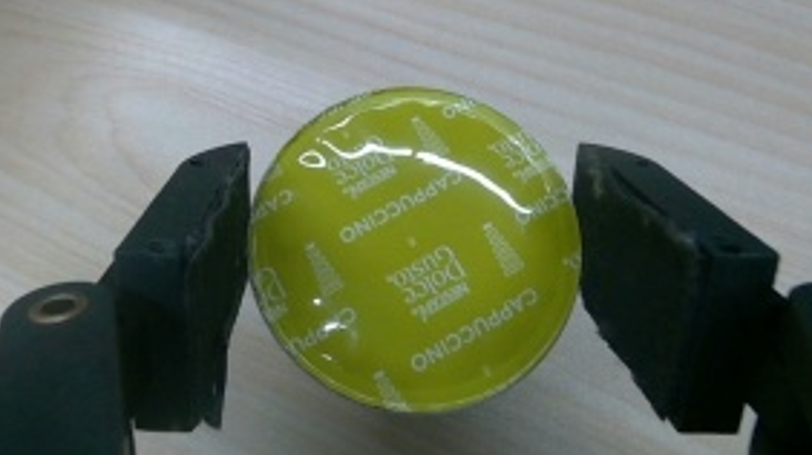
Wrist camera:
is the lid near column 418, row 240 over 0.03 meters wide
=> yes
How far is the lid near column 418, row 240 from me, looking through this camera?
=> around 0.083 meters
